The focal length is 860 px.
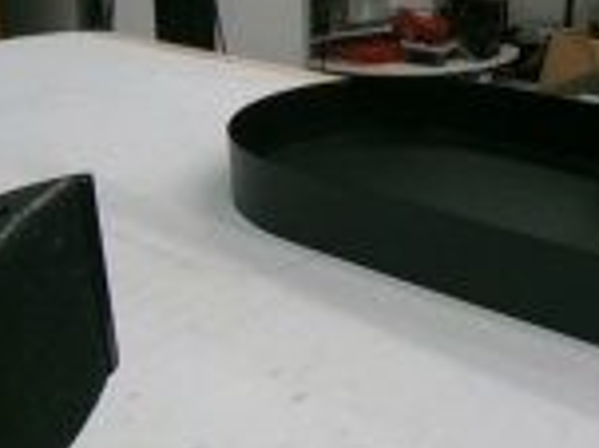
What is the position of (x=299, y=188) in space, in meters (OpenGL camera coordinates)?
(0.001, 0.013, -0.319)

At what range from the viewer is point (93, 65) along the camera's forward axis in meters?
0.64

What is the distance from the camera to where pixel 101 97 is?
1.816 ft

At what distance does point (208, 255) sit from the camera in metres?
0.33

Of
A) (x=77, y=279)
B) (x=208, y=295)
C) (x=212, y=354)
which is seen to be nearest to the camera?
(x=77, y=279)

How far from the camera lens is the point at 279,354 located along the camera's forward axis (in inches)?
10.16

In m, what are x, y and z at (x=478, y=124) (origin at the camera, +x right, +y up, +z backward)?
(0.091, 0.050, -0.427)

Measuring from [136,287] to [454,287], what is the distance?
0.353ft

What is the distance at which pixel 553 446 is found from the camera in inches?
8.32

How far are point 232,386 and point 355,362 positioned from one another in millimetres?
36

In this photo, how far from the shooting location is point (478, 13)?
3498mm

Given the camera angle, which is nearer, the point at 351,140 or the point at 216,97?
the point at 351,140

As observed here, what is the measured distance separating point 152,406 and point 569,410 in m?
0.11

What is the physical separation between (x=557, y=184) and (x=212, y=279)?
16.8 cm

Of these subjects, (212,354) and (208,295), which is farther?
(208,295)

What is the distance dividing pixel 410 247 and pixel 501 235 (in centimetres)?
3.7

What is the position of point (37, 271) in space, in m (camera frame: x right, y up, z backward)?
(-0.024, -0.004, -0.084)

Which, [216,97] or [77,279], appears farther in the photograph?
[216,97]

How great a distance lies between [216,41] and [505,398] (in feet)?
5.08

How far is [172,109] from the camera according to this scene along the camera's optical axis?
52.4cm

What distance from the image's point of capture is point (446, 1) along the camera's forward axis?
3.73 metres

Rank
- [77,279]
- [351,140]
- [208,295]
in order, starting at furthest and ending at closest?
[351,140]
[208,295]
[77,279]

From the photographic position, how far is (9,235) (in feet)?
0.26
